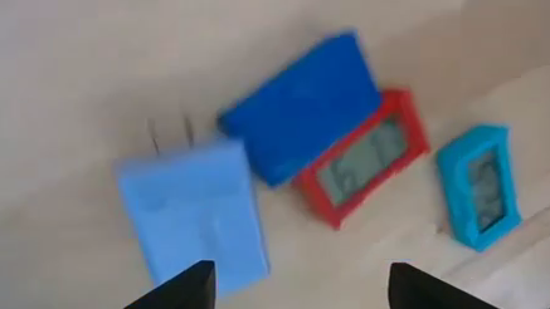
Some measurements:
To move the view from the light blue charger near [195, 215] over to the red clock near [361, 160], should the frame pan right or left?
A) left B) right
B)
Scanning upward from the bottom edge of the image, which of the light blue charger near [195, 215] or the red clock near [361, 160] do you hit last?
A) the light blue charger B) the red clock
B)
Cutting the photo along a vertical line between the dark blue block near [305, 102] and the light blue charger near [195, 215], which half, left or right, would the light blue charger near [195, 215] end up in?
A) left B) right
A)
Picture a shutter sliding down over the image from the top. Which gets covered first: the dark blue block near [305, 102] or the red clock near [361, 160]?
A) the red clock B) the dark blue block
B)
